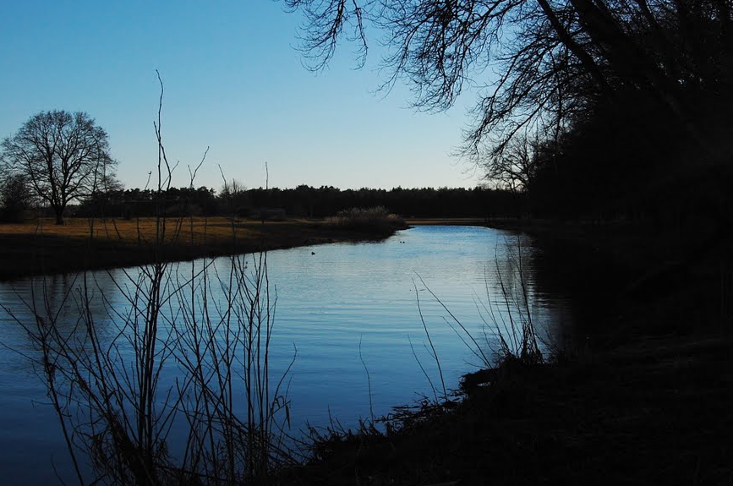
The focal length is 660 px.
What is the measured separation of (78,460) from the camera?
5.02 metres

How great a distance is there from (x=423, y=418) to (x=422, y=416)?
0.10m

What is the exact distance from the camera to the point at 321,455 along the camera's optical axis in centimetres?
465

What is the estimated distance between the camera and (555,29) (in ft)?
26.5

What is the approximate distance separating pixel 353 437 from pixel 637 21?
5.95m

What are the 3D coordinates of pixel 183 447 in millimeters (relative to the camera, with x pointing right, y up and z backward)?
(-1421, -1593, -5183)

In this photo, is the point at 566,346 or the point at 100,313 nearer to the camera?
the point at 566,346

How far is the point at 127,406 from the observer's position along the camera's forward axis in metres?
6.28

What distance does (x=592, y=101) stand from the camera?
975cm

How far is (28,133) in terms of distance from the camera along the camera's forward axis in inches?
1647

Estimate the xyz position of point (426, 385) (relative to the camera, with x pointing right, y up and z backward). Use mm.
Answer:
(643, -1529, -7110)

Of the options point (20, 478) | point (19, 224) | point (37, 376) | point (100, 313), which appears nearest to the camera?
point (20, 478)

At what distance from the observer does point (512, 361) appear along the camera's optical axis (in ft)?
21.7

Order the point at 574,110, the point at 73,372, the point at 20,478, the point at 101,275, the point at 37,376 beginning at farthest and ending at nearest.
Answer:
the point at 101,275, the point at 574,110, the point at 37,376, the point at 20,478, the point at 73,372

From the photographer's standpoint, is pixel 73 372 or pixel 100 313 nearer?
pixel 73 372

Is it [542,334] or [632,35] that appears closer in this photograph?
[632,35]

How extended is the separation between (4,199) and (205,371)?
4056 cm

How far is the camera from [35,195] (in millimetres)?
33999

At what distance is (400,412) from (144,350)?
342cm

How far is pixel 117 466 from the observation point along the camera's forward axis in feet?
10.3

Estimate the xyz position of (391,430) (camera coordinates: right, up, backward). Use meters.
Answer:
(0.20, -1.46, -5.18)

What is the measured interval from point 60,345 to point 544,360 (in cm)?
598

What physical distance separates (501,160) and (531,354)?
12.7 feet
